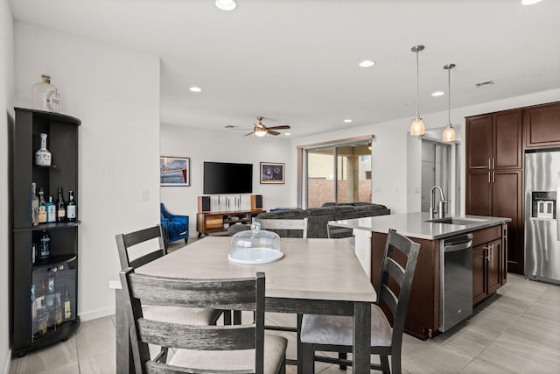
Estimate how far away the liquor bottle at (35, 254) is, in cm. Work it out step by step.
Edge pixels: (34, 242), (34, 264)
Physical size ≈ 16.1 cm
Apparent size = 264 - 242 = 22 px
Focal length ≈ 300 px
Distance = focal length × physical size / apparent size = 300 × 16.1 / 22 = 219.5 cm
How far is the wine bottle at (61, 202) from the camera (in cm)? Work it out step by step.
Edge pixels: (60, 187), (61, 222)
Physical size ≈ 27.7 cm
Apparent size = √((61 - 60)² + (222 - 187)²) = 35 px
Distance = focal length × physical size / apparent size = 300 × 27.7 / 35 = 237.4 cm
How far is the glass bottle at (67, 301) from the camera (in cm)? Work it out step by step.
Edge pixels: (66, 287), (68, 319)
Physical size ≈ 25.6 cm
Apparent size = √((68 - 66)² + (319 - 287)²) = 32 px
Distance = focal length × physical size / apparent size = 300 × 25.6 / 32 = 240.0 cm
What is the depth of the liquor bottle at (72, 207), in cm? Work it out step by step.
Edge pixels: (71, 190), (71, 221)
Physical size ≈ 25.2 cm
Apparent size = 221 - 190 = 31 px
Distance = focal length × physical size / apparent size = 300 × 25.2 / 31 = 243.9 cm
